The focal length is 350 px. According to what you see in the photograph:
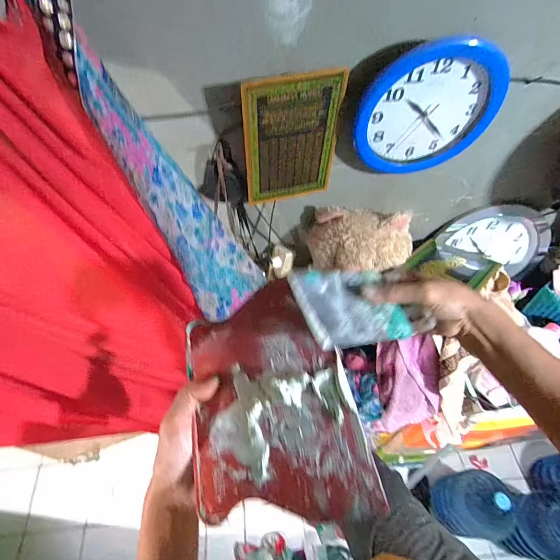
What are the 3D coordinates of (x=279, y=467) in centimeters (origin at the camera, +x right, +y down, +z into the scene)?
(-0.1, 14.8, 27.3)

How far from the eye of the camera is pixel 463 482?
174.4cm

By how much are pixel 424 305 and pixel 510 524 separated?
1.925 metres

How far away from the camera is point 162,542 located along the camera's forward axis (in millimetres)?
296

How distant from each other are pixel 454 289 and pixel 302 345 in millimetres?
157

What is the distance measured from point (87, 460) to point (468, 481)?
2078 millimetres

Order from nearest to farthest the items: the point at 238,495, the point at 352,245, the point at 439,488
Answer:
the point at 238,495 < the point at 352,245 < the point at 439,488

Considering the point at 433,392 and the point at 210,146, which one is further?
the point at 433,392

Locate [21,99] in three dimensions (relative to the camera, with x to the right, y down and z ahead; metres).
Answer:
(-0.281, -0.196, 0.377)

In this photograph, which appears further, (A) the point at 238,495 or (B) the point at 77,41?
(B) the point at 77,41

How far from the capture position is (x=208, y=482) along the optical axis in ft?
0.928

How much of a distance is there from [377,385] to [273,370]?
66.7 cm

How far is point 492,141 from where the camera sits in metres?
0.818

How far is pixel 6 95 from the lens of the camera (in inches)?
14.19

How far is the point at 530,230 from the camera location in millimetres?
1045

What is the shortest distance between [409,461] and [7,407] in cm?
203.8

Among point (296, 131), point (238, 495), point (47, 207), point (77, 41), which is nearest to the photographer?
point (238, 495)

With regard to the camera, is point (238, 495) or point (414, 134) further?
point (414, 134)

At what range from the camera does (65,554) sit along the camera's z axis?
6.156ft

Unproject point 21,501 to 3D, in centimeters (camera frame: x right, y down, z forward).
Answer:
(-139.7, 120.0, 187.3)

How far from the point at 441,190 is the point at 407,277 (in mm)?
680

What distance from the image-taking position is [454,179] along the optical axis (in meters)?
0.893

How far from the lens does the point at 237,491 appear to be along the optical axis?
0.273 m
